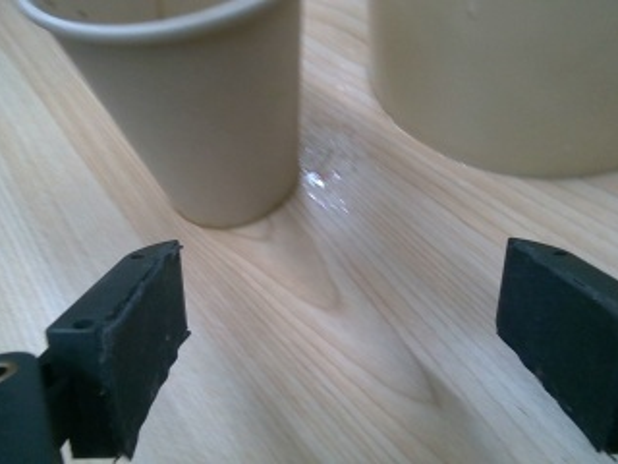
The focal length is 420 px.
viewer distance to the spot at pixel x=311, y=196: 16 cm.
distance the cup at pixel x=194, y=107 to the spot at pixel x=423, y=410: 10 cm.
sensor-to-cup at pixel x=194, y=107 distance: 11 cm.
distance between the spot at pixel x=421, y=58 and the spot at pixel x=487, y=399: 11 cm.
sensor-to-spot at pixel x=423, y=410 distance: 12 cm.
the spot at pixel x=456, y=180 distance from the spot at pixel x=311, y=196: 6 cm.
